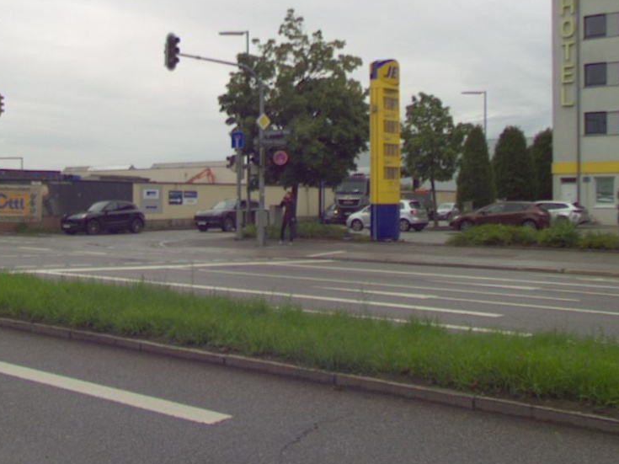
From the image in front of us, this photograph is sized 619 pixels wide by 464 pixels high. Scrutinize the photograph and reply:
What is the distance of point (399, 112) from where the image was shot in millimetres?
29161

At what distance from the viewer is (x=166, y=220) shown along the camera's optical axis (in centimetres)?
4791

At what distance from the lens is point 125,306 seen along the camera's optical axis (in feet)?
27.5

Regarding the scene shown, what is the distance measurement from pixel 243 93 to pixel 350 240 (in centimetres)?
657

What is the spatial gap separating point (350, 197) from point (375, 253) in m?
30.6

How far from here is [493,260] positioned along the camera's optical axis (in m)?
21.9

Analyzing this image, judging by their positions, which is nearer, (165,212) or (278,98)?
(278,98)

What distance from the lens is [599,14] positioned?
50.5 m

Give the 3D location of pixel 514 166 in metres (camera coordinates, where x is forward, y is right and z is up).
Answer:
(53.58, 12.12, 3.94)

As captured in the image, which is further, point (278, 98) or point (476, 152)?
point (476, 152)

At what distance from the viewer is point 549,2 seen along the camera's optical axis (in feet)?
169

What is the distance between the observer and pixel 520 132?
54576 mm

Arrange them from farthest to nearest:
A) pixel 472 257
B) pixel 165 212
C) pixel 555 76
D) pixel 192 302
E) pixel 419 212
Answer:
1. pixel 555 76
2. pixel 165 212
3. pixel 419 212
4. pixel 472 257
5. pixel 192 302

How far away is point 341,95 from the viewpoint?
30.5m

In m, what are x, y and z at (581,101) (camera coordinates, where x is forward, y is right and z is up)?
(51.01, 15.20, 7.35)

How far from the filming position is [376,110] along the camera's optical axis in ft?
92.3

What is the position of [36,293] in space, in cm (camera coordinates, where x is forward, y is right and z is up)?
(902, -302, -67)

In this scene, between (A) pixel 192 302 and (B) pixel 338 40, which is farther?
(B) pixel 338 40

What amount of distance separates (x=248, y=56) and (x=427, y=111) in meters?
16.9

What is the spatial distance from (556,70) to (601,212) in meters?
8.38

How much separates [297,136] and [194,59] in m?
5.59

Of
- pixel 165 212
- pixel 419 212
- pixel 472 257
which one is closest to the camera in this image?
pixel 472 257

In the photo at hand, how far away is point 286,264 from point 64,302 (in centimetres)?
1202
